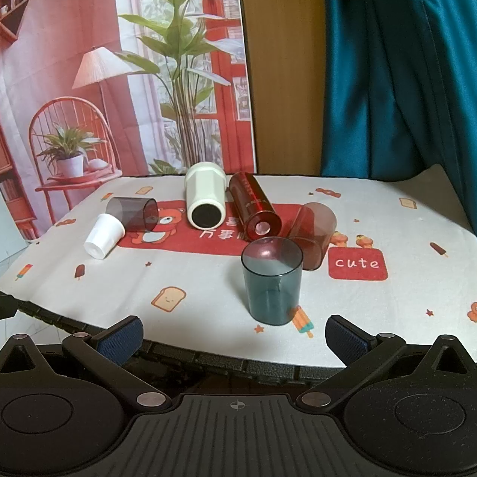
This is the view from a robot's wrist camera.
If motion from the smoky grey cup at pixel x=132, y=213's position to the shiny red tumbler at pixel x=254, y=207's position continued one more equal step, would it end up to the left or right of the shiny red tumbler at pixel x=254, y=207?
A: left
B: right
B
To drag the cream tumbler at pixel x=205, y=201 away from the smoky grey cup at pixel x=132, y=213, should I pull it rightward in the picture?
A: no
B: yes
B
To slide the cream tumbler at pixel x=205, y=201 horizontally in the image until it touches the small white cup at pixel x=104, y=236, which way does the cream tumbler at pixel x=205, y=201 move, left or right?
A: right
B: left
B
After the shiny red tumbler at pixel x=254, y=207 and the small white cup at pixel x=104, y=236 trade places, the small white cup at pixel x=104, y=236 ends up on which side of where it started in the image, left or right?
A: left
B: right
B
